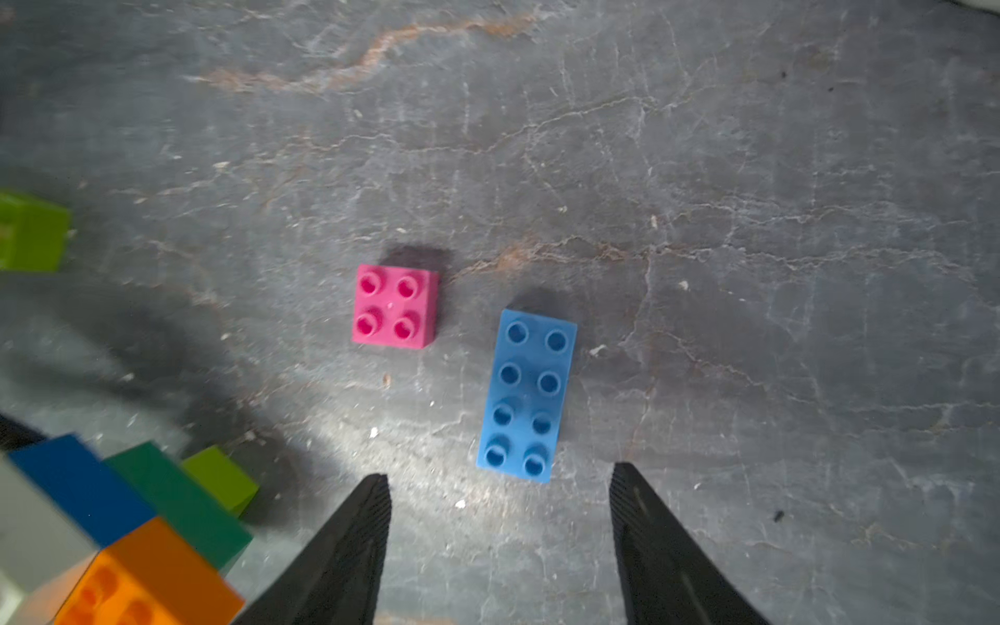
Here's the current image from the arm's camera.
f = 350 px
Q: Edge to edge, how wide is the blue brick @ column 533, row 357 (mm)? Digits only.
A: 31
